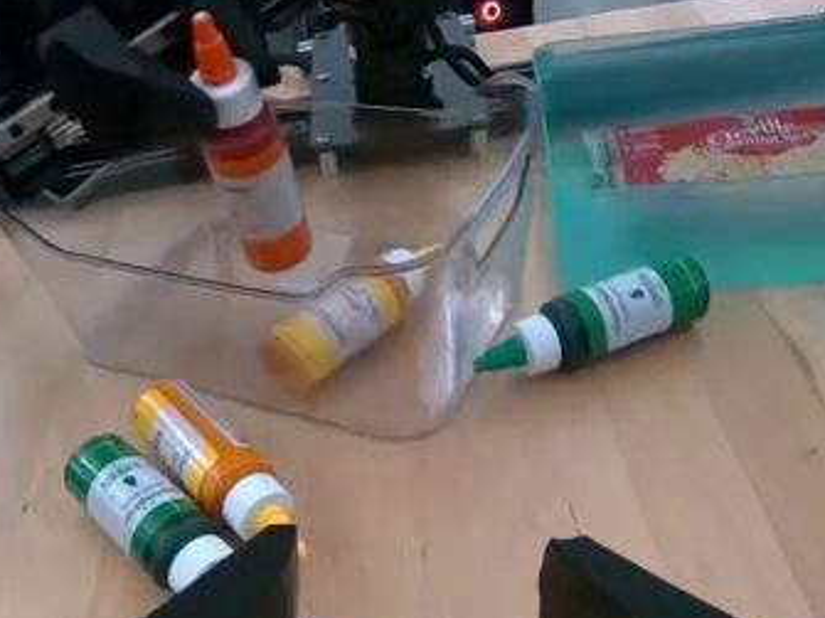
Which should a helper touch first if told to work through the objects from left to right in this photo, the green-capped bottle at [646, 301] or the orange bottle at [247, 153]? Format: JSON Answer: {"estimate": "the orange bottle"}
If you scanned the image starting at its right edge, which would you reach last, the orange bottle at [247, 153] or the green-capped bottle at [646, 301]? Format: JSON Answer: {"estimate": "the orange bottle"}
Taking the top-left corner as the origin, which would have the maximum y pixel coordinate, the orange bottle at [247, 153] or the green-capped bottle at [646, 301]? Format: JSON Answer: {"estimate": "the green-capped bottle"}
